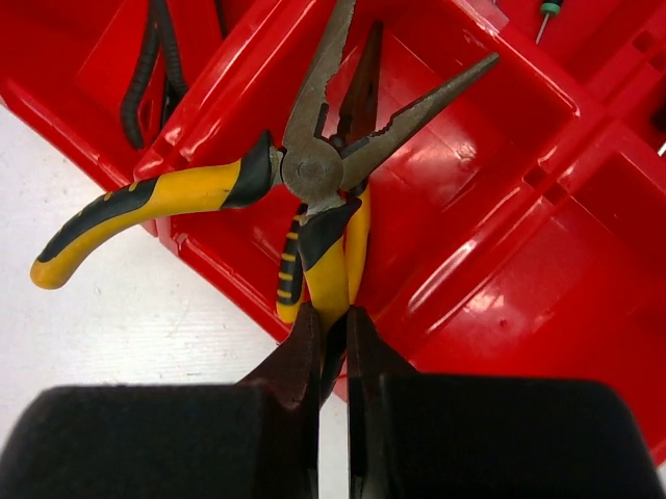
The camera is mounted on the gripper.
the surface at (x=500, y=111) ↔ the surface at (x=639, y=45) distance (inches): 2.3
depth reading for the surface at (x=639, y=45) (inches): 6.0
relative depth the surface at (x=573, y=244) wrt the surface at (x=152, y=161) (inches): 2.2
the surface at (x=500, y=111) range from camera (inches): 7.8
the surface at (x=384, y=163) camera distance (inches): 9.2
